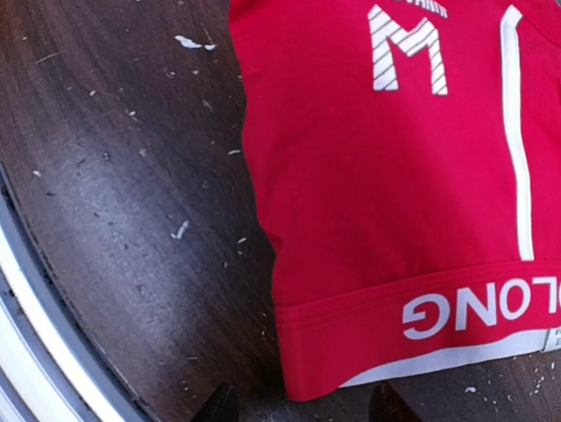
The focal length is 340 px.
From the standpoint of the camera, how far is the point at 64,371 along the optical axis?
0.104 meters

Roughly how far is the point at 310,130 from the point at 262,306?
2.48 inches

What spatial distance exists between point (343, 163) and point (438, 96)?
5.0 centimetres

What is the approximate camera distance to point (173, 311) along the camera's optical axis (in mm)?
113

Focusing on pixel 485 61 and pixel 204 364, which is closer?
pixel 204 364

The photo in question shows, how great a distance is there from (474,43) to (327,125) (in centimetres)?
9.9

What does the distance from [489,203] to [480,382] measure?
0.276 feet

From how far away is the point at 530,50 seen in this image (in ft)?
0.461

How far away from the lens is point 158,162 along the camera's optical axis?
0.116 m

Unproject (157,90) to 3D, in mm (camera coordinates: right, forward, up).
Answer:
(-47, 118, 46)

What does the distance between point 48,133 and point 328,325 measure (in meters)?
0.130

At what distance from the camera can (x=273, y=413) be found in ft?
0.372

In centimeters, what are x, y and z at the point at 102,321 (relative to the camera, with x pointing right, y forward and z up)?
(-6.6, 10.9, -4.0)

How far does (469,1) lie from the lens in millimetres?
137

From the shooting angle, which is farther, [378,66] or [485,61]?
[485,61]

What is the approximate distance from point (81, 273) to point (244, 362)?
69 millimetres

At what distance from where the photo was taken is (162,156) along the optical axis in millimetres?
117

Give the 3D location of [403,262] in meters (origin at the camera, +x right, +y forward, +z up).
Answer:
(0.044, 0.116, -0.019)

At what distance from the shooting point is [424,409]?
12.0 cm

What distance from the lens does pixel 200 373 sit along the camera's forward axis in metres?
0.112

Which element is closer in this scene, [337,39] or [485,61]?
[337,39]
